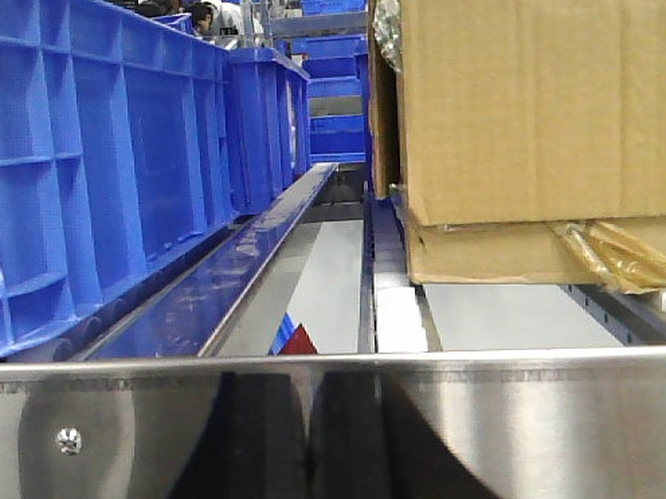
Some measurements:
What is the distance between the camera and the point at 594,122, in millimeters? 349 millimeters from the camera.
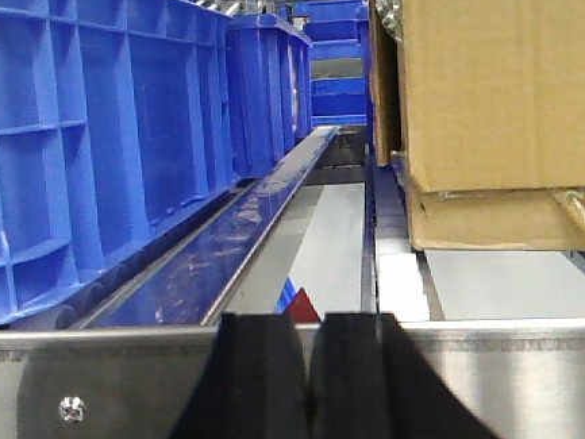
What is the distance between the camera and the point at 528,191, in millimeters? 367 millimeters from the camera.
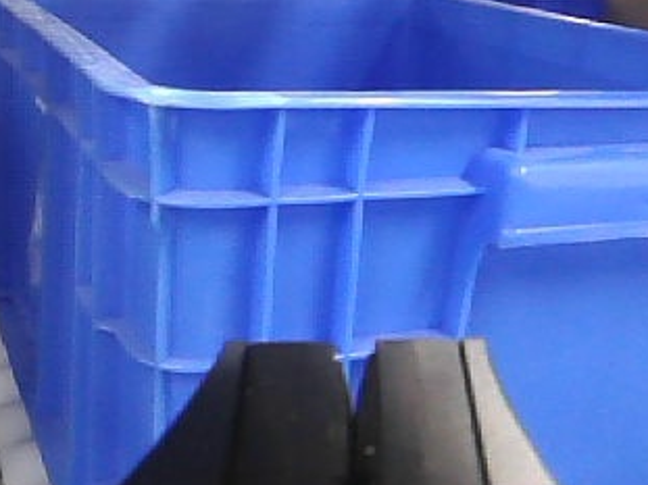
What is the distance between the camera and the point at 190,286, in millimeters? 300 millimeters from the camera.
